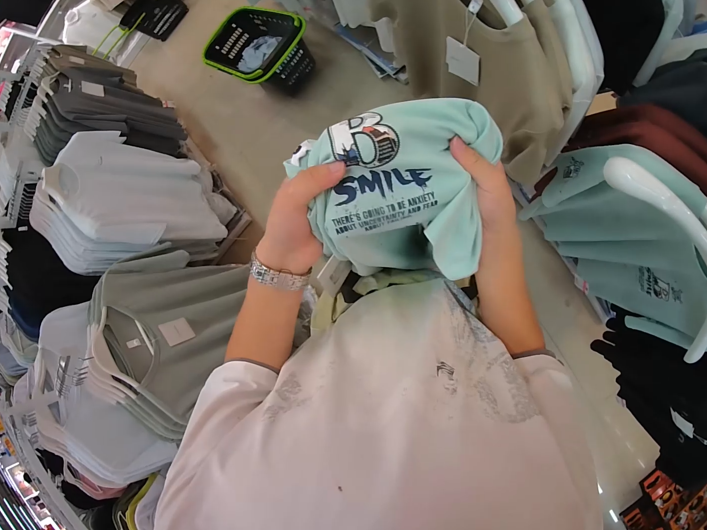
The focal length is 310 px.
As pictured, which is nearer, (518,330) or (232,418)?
(232,418)

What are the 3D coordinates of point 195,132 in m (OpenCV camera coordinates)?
(-1.027, -0.860, 1.672)

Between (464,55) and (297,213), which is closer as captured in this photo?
(297,213)

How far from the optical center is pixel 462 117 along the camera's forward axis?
0.228m

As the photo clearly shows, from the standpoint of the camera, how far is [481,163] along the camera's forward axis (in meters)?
0.244

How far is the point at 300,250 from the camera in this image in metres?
0.285

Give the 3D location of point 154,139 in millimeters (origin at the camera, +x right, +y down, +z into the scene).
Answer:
(-827, -519, 1002)

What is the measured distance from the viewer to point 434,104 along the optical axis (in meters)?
0.223

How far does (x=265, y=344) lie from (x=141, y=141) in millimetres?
1079

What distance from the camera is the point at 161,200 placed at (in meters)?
0.805

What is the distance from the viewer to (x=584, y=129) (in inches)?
17.94

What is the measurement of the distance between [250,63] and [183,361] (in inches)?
59.39

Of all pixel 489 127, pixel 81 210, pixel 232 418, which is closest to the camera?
pixel 489 127

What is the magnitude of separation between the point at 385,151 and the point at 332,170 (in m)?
0.044

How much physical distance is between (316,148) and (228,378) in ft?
0.915

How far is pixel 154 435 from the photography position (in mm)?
511

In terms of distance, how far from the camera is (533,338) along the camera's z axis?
0.339 m

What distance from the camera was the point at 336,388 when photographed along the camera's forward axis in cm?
26.2

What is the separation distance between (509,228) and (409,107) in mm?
147

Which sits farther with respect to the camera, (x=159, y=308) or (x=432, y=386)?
(x=159, y=308)

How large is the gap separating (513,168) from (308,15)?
1.176 m

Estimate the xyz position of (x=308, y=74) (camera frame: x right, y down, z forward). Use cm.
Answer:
(-22.9, -97.9, 135.1)

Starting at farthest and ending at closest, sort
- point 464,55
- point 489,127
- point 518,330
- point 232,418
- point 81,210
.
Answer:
point 81,210, point 464,55, point 518,330, point 232,418, point 489,127
